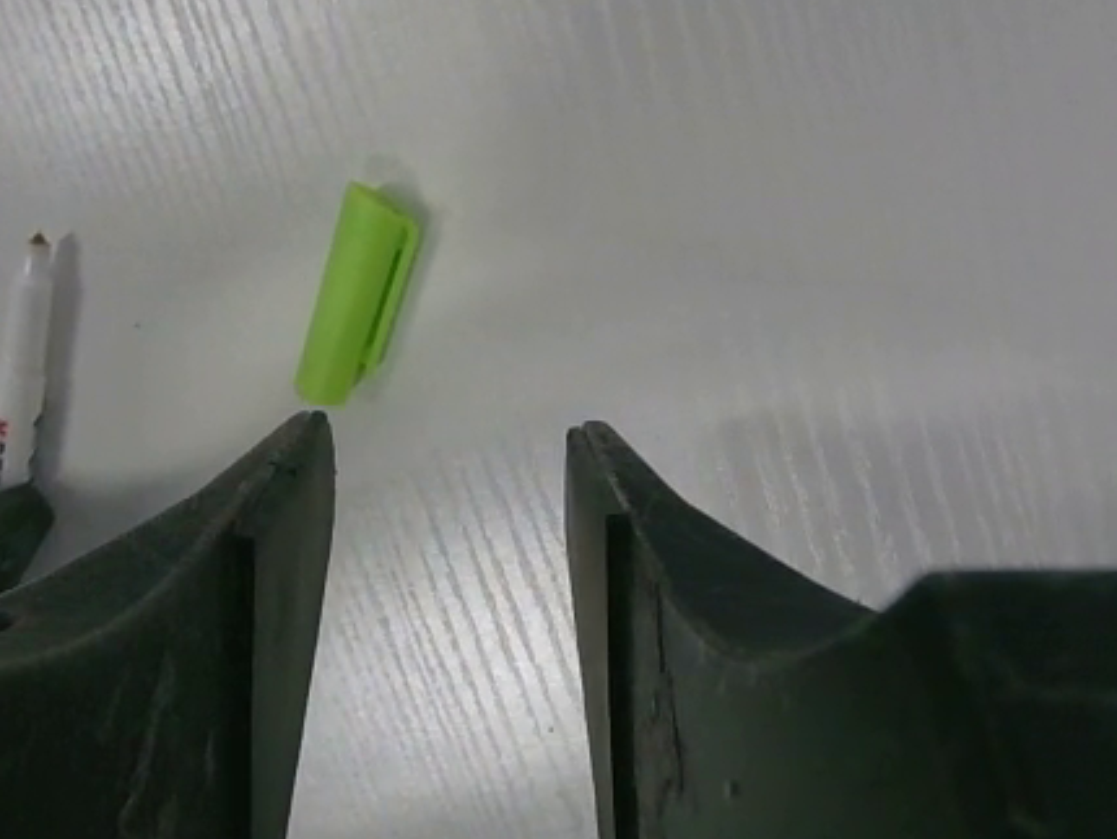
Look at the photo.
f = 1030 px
<question>What is the maximum extent of the light green cap?
(A) 4 centimetres
(B) 8 centimetres</question>
<answer>(A)</answer>
<question>Does the width of the light green cap exceed 3 centimetres?
(A) No
(B) Yes</question>
<answer>(A)</answer>
